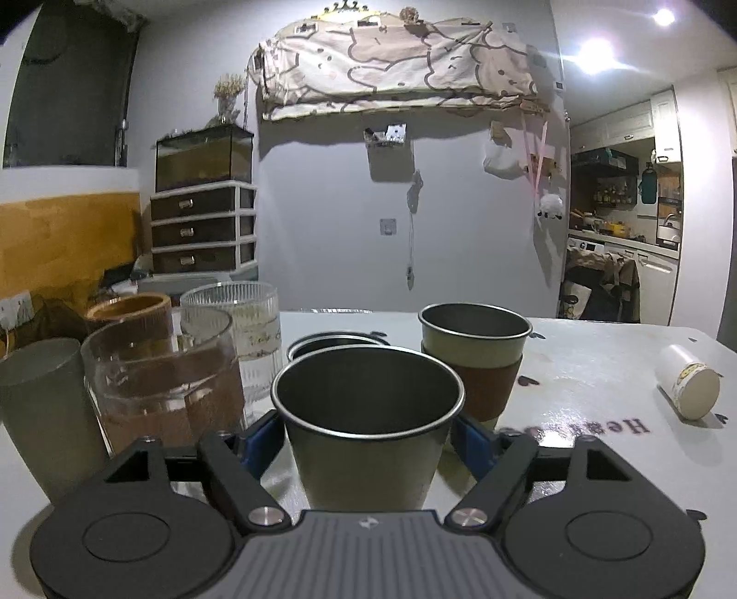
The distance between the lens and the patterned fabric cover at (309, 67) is 919 mm.
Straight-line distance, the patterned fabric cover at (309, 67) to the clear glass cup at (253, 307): 1158 mm.
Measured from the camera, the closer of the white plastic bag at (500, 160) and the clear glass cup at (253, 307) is the clear glass cup.
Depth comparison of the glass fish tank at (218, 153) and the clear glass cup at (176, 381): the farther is the glass fish tank.
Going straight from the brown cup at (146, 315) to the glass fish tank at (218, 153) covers 983 mm.
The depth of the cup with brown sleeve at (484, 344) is 214 mm.
